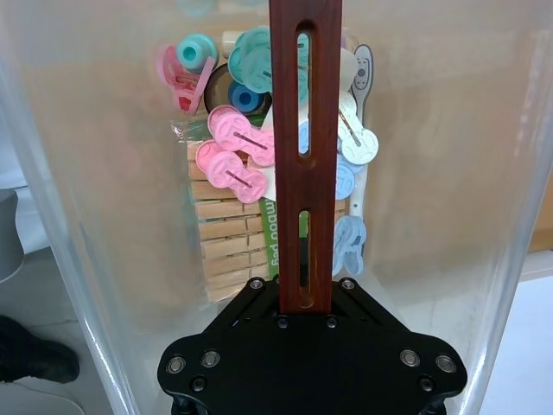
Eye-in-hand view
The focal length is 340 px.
Question: is the camera less than 20 inches away from the surface at (374, 84)
True or false?
Answer: true

Question: Out of the surface at (16, 357) and the surface at (281, 358), which is closer in?
Answer: the surface at (281, 358)

Question: Is distance camera to the surface at (405, 200) smaller than 30 inches? True or false?
Answer: true

Question: Where along the depth axis is the surface at (28, 322), counting from the camera? I need it in inches. No need to be exact.
Answer: 38 inches

Question: How far away from the viewer does the surface at (454, 269) sit? I need it in inches. No need to be exact.
Answer: 16 inches

Question: Depth estimate for the surface at (290, 306), please. I need it in inches. No need to be exact.
Answer: 5 inches

Question: What is the true 3D distance from the surface at (454, 269) to the surface at (281, 358)? I need it in inches. No need to be exact.
Answer: 14 inches

Question: dist the surface at (405, 200) to the surface at (28, 322)? I need it in inches. No need to be exact.
Answer: 43 inches

